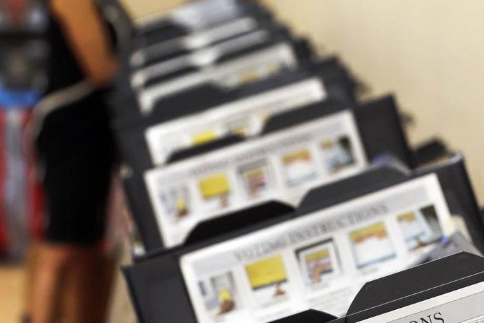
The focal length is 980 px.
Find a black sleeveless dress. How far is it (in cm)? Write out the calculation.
Position in the image: (73, 148)
Edges: (54, 18), (81, 243)
Apparent size = √((81 - 54)² + (243 - 18)²) = 227 px
True size ≈ 77.4 cm
Distance = focal length × true size / apparent size = 980 × 77.4 / 227 = 334.1 cm
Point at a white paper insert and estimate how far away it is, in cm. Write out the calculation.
Position in the image: (252, 172)
Edges: (153, 208), (358, 137)
Apparent size = √((358 - 153)² + (208 - 137)²) = 217 px
True size ≈ 41.8 cm
Distance = focal length × true size / apparent size = 980 × 41.8 / 217 = 188.8 cm
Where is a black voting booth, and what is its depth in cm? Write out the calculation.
Position in the image: (369, 132)
Edges: (129, 202), (396, 115)
Apparent size = √((396 - 129)² + (202 - 115)²) = 281 px
True size ≈ 53.9 cm
Distance = focal length × true size / apparent size = 980 × 53.9 / 281 = 188.0 cm
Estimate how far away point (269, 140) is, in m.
1.908
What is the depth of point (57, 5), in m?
3.638
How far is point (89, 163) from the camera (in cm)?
338.7
